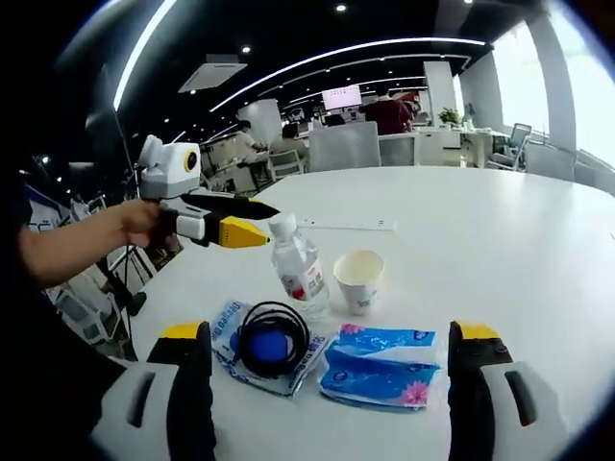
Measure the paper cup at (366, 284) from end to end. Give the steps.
True size ≈ 8.6 cm
Edges: (351, 253), (376, 304)
Size in pixels = √((376 - 351)² + (304 - 253)²) = 57 px
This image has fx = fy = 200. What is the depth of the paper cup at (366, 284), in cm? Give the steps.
Depth = focal length × true size / size in pixels = 200 × 8.6 / 57 = 30.2 cm
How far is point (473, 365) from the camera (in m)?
0.064
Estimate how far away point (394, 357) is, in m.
0.183
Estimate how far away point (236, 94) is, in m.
3.751
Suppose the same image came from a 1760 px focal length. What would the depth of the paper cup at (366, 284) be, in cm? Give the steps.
Depth = focal length × true size / size in pixels = 1760 × 8.6 / 57 = 265.5 cm
